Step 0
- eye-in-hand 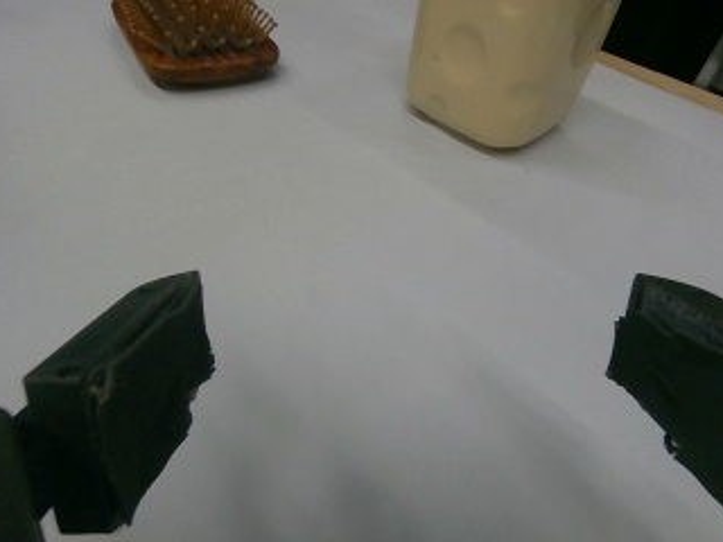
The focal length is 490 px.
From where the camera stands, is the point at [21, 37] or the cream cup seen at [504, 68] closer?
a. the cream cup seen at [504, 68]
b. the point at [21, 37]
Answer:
a
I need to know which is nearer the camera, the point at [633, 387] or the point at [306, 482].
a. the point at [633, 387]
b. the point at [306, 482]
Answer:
a
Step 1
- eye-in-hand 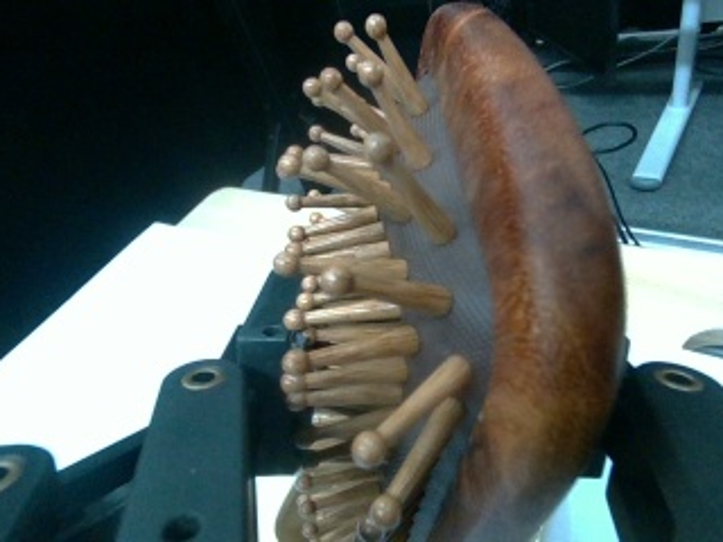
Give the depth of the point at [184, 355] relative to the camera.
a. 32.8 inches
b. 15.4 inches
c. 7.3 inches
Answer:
b
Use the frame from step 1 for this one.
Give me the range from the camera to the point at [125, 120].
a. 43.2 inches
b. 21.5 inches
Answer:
a
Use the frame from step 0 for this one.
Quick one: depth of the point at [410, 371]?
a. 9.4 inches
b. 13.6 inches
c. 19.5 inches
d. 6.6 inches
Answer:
d
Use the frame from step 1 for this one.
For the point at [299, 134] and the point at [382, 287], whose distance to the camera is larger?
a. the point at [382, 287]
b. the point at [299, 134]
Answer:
b
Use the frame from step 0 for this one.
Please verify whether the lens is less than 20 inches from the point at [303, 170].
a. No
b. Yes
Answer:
b
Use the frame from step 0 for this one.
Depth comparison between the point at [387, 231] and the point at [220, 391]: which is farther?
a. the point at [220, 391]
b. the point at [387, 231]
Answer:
b
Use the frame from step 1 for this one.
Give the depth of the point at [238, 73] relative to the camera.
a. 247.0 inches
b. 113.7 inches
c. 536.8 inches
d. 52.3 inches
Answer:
d
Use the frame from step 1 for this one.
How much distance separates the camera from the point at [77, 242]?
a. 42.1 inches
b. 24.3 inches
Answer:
a
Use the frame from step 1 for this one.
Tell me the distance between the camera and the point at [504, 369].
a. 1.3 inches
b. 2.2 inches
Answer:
b
